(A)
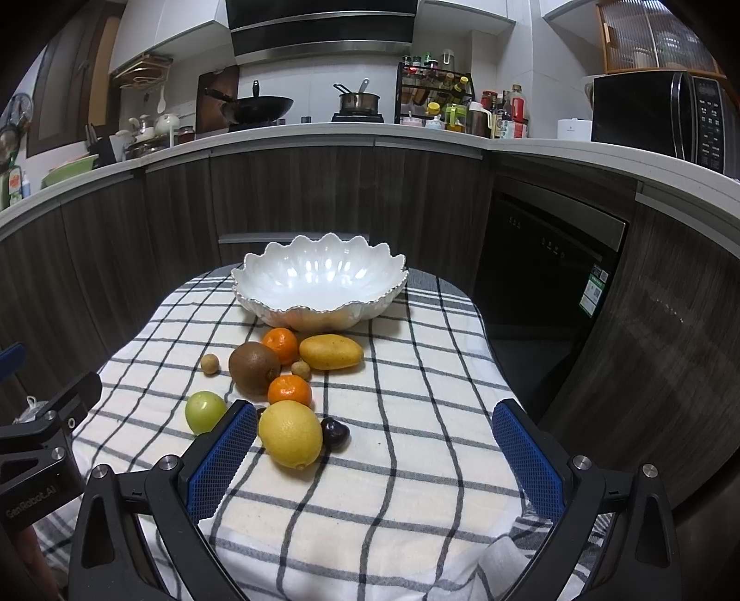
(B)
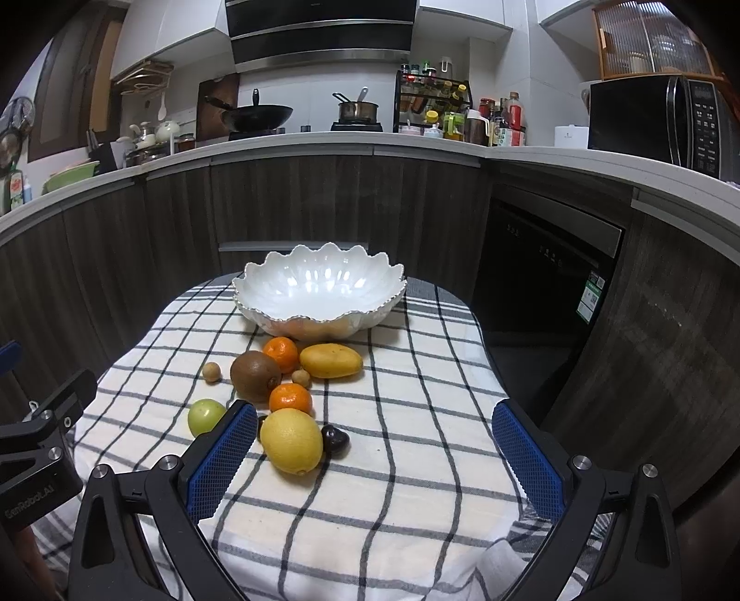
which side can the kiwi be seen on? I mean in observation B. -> Left
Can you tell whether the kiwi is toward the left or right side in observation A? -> Left
